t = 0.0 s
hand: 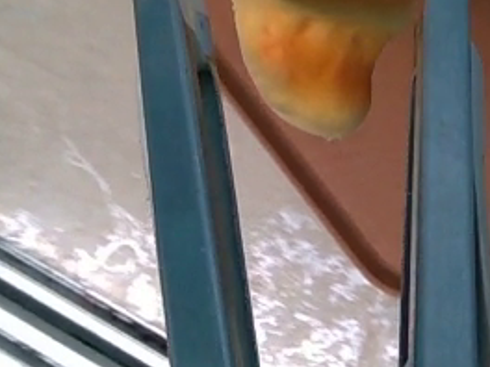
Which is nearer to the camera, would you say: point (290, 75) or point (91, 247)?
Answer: point (290, 75)
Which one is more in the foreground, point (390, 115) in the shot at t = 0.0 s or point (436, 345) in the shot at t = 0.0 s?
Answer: point (436, 345) in the shot at t = 0.0 s
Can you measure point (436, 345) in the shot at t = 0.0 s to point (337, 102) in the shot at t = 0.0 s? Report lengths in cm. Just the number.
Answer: 9.4
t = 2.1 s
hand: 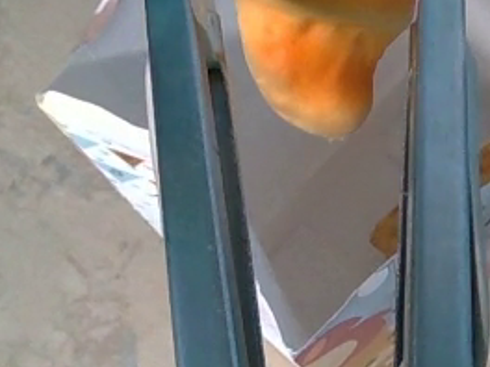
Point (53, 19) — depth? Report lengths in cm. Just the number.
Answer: 55.4
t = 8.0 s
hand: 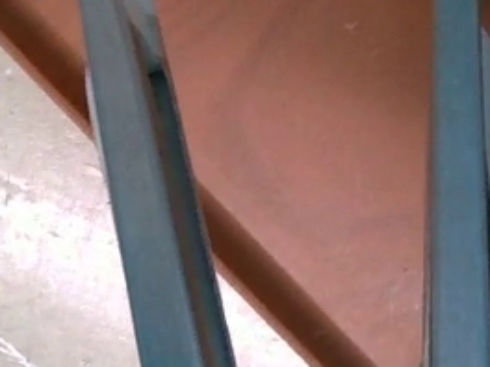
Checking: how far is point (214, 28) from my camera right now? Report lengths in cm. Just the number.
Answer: 19.5
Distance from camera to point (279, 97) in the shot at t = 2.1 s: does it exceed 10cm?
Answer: Yes.
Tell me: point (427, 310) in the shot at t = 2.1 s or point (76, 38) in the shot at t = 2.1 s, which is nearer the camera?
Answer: point (427, 310) in the shot at t = 2.1 s
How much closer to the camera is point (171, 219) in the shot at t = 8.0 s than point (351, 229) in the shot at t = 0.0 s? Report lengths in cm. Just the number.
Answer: 22.6
